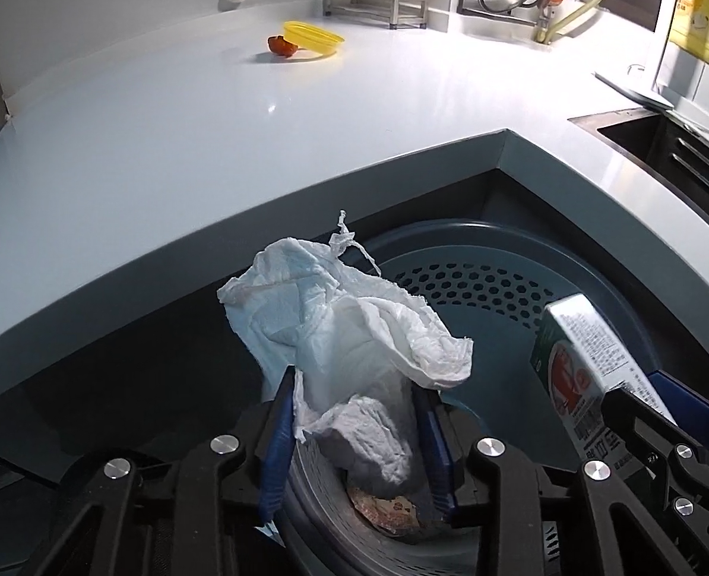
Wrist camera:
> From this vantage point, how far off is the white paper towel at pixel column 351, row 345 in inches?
~4.3 in.
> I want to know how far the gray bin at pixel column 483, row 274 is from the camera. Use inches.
~11.4 in.
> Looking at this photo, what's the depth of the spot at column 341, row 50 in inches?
~14.7 in.
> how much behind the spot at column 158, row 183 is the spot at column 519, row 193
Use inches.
~3.9 in.
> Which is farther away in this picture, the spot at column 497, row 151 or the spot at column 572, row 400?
The spot at column 497, row 151.
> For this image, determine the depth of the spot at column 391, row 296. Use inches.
~4.8 in.
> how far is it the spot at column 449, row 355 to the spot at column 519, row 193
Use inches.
~9.1 in.
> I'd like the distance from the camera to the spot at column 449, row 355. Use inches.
~4.1 in.
